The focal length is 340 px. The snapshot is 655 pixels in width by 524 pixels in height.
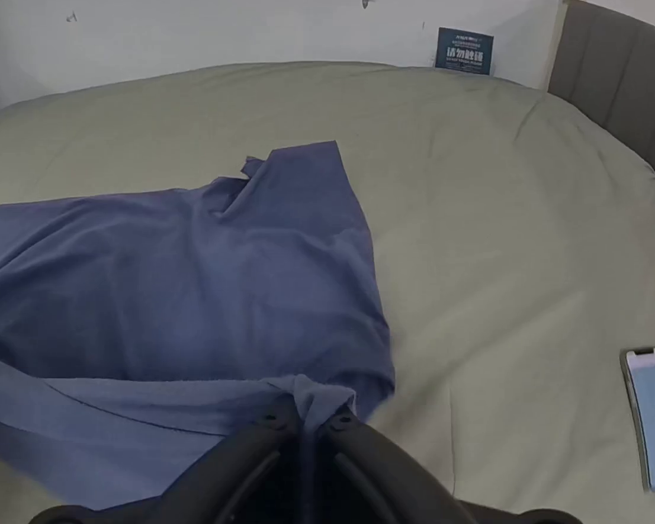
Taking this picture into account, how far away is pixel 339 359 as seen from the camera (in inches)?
9.45

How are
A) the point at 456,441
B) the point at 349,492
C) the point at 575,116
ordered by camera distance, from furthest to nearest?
the point at 575,116 > the point at 456,441 > the point at 349,492

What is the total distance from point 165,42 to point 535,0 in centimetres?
113.4

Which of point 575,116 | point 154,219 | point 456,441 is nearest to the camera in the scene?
point 456,441

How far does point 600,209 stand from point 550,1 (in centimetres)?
80.6

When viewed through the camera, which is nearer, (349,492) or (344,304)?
(349,492)

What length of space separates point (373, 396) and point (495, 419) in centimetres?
9.8

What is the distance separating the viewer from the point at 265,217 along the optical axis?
33.8 cm

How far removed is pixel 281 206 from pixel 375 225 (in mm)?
101

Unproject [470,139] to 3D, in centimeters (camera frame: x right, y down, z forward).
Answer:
(23.1, -19.4, 48.6)

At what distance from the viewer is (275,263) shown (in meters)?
0.30

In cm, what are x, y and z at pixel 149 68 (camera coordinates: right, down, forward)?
(-57.2, -62.6, 87.2)

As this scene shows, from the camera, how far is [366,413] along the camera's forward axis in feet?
0.74

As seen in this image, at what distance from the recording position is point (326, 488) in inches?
3.16

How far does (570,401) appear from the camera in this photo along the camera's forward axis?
0.22m

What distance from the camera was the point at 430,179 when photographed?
41.1 centimetres

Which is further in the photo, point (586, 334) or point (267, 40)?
point (267, 40)

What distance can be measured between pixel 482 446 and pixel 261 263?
240mm

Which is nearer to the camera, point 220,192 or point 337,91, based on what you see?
point 220,192

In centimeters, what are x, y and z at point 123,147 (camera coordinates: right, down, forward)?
(-34.7, -19.5, 48.4)

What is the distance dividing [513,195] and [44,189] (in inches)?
27.71

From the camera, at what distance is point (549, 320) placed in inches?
10.74

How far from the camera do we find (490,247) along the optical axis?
0.33 meters
